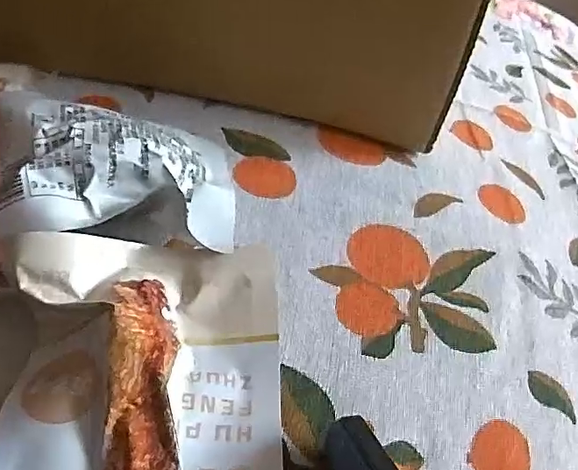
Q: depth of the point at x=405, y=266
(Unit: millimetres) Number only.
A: 164
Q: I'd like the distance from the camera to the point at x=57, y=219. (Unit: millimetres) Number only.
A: 123
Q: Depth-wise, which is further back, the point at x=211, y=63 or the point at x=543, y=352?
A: point at x=211, y=63
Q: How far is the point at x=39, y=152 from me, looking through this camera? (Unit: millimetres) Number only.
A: 133
